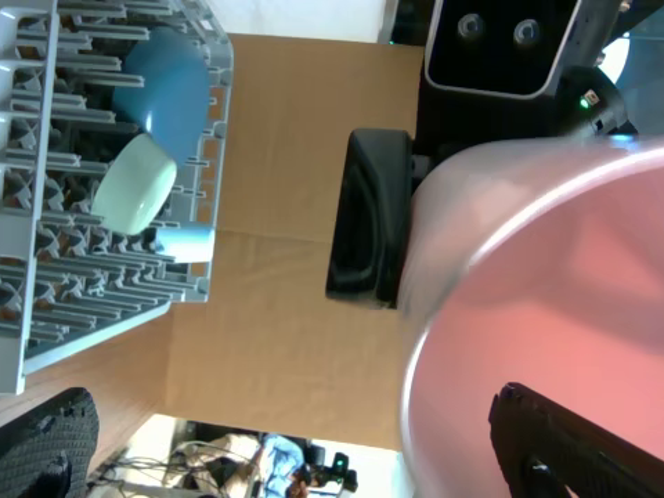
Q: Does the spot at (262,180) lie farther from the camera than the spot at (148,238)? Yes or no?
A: yes
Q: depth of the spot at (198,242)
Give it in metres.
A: 0.677 metres
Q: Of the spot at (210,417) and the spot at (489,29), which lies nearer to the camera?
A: the spot at (489,29)
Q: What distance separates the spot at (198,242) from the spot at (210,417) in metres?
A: 0.443 metres
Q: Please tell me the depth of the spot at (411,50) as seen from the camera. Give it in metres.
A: 0.923 metres
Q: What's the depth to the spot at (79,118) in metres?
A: 0.427 metres
